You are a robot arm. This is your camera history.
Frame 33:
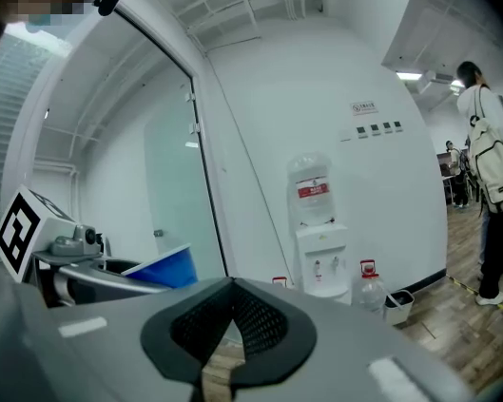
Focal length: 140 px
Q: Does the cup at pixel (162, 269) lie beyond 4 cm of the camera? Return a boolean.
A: True
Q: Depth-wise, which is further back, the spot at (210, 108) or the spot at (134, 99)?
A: The spot at (134, 99).
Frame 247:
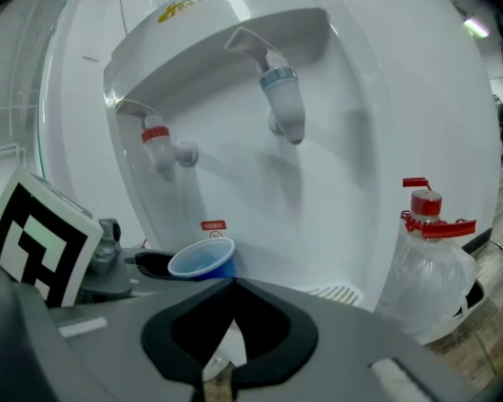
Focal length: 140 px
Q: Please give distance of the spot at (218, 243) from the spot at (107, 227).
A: About 12.0 cm.
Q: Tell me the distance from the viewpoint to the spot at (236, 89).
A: About 12.4 cm.
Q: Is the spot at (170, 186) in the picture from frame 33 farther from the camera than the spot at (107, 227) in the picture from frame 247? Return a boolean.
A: True
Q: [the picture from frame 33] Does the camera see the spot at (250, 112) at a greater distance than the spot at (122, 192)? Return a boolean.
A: False
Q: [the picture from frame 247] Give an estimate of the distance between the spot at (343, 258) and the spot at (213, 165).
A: About 18.4 cm.
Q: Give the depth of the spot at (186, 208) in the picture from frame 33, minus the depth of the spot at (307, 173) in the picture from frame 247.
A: 89.3 cm.
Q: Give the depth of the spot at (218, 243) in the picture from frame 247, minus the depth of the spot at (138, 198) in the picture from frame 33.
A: -124.3 cm.
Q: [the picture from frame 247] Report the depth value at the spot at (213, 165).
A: About 15.2 cm.
